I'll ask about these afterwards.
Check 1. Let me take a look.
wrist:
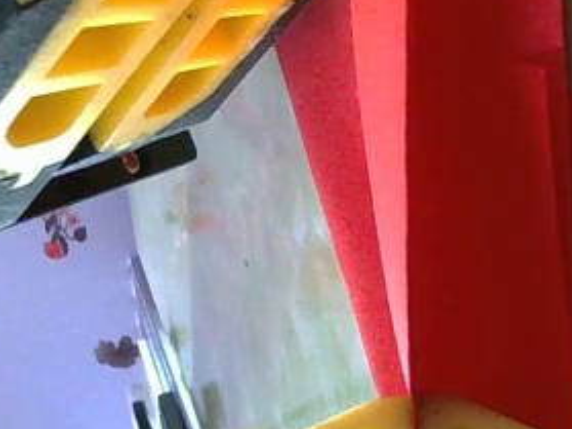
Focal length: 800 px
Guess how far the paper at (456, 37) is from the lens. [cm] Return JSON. {"answer_cm": 7.8}
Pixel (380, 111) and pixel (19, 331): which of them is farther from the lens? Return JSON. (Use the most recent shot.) {"answer": "pixel (19, 331)"}
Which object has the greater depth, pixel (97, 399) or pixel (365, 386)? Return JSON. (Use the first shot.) {"answer": "pixel (97, 399)"}
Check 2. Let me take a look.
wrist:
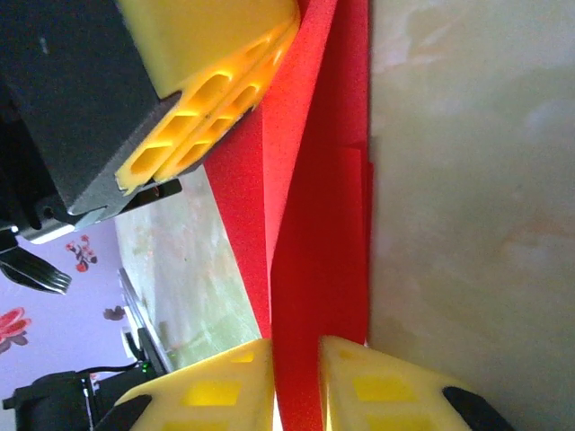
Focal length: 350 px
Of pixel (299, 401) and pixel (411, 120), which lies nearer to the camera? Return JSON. {"answer": "pixel (411, 120)"}
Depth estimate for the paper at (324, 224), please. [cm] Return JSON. {"answer_cm": 8.9}
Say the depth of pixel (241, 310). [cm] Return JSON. {"answer_cm": 16.2}
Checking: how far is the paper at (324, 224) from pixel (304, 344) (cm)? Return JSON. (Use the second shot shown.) {"answer_cm": 3.3}
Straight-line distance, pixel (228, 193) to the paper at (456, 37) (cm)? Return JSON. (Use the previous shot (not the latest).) {"answer_cm": 17.8}
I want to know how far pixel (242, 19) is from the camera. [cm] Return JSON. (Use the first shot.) {"answer_cm": 10.9}
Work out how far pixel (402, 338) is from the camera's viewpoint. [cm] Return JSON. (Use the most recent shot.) {"answer_cm": 8.0}
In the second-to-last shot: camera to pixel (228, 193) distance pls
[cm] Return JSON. {"answer_cm": 25.2}
